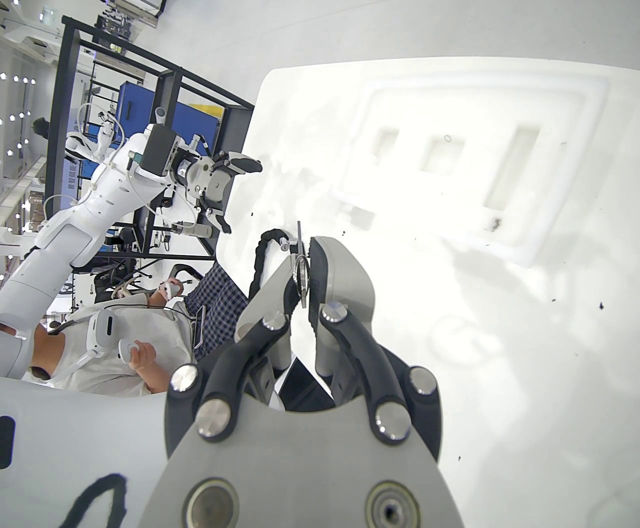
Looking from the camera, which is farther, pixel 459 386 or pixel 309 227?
pixel 309 227

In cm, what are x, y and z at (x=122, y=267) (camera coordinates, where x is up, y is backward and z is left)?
(-16.9, -291.5, 235.1)

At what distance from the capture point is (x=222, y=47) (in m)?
2.108

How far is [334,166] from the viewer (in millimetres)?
476

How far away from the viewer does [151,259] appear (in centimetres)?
302.7

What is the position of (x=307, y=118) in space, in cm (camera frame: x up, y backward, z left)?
(30.1, -52.7, 1.0)

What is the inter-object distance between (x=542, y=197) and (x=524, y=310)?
5.20 inches

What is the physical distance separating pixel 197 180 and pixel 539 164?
1.584 ft

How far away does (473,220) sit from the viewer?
284 millimetres

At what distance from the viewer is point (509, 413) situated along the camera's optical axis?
270 millimetres

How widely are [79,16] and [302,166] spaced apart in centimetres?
525.8

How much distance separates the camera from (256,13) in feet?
5.783

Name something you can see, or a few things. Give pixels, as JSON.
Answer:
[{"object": "key", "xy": [300, 233]}]

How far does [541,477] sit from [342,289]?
15.40 inches

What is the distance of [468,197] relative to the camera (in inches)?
11.42

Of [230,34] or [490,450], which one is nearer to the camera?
[490,450]

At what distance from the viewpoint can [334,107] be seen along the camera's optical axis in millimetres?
475
